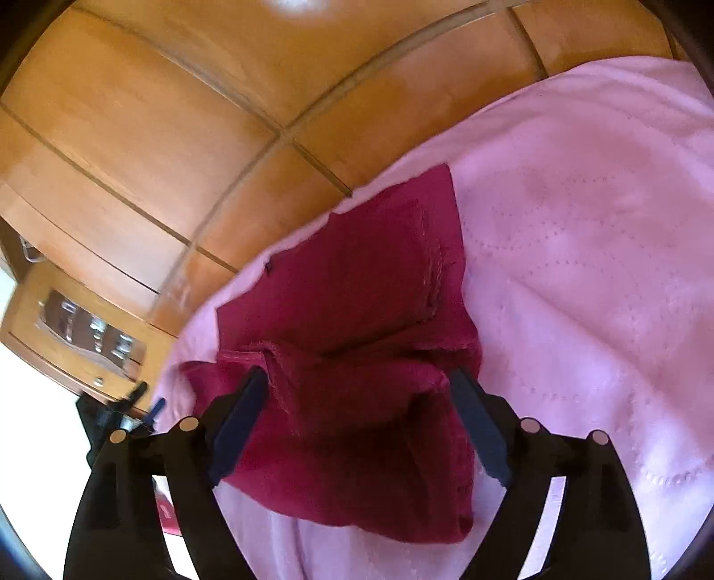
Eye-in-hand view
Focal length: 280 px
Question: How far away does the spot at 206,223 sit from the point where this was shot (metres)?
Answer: Around 0.503 m

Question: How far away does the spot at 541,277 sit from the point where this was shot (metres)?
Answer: Around 0.151 m

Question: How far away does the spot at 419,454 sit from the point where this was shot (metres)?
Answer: Around 0.143 m

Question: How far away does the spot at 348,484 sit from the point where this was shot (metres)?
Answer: Around 0.160 m

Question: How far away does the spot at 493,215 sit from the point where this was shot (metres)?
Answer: Around 0.197 m

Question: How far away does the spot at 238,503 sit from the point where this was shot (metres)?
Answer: Around 0.233 m

